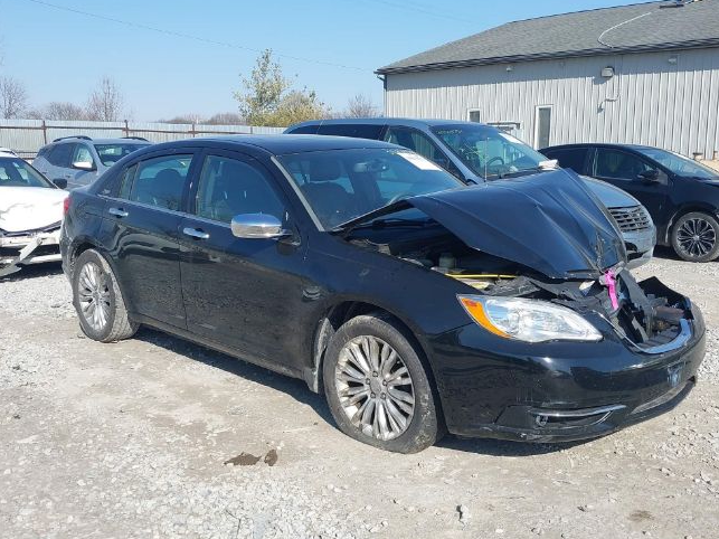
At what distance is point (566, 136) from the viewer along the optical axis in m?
22.9

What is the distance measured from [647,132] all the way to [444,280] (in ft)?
62.7

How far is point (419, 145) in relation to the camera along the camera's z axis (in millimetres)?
8949

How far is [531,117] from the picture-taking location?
23738 millimetres

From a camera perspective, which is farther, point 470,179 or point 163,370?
point 470,179

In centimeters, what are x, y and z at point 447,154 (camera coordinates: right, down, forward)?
(101, -132, 870)

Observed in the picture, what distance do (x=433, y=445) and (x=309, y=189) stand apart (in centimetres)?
174

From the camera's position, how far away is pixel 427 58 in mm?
27138

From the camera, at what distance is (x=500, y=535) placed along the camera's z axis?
3.32 meters

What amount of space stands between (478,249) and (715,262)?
7.50 meters

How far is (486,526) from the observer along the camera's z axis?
340 cm

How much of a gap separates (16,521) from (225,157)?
263cm

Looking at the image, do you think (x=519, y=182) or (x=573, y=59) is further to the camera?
(x=573, y=59)

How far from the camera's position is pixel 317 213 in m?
4.64

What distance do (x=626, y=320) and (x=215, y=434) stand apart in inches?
96.5

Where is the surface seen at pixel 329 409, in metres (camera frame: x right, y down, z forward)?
(-0.19, 0.86, 4.71)

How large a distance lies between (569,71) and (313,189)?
19741mm

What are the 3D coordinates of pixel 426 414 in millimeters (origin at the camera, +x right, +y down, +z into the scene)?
(346, 746, 3931)

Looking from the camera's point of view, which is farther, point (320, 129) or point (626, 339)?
point (320, 129)

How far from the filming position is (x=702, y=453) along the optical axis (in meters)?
4.06

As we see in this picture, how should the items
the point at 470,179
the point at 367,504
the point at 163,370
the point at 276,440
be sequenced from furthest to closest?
1. the point at 470,179
2. the point at 163,370
3. the point at 276,440
4. the point at 367,504

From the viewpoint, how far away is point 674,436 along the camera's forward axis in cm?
429

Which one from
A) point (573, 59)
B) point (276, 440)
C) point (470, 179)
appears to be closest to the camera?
point (276, 440)
